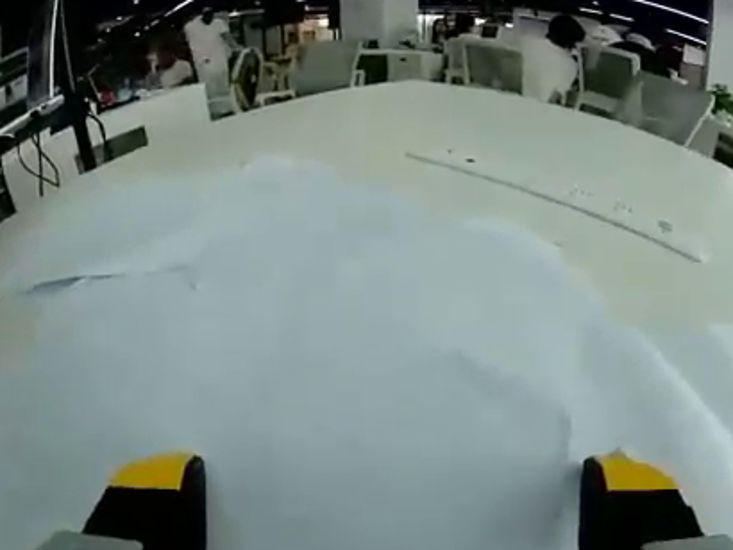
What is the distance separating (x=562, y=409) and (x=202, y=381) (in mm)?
148

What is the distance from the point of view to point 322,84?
2150 millimetres

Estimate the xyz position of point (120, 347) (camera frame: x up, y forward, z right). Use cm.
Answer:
(-3.6, 16.4, -12.9)

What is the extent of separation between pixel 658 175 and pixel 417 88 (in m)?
0.609

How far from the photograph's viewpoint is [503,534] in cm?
8.9

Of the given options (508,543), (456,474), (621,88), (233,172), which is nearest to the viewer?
(508,543)

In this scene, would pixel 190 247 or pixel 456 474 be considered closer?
pixel 456 474

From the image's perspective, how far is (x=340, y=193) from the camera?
0.973ft

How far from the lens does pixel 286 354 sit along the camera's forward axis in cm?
15.8

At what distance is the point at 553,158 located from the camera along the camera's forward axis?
0.380 metres

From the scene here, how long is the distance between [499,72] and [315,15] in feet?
15.575

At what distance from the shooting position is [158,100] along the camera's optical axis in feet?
5.227

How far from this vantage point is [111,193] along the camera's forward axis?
0.363m

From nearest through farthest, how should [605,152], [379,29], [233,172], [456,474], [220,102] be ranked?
[456,474]
[233,172]
[605,152]
[220,102]
[379,29]

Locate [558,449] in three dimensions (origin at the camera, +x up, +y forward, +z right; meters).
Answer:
(-0.062, 0.111, 0.068)

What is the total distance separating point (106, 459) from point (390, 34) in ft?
23.070

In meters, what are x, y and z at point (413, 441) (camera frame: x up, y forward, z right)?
(-0.058, 0.121, 0.016)

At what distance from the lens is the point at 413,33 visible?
5930 mm

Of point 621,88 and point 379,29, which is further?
point 379,29

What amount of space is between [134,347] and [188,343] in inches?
1.30

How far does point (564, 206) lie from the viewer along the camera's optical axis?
272 mm

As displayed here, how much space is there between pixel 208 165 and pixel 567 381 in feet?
1.341

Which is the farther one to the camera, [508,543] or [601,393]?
[601,393]
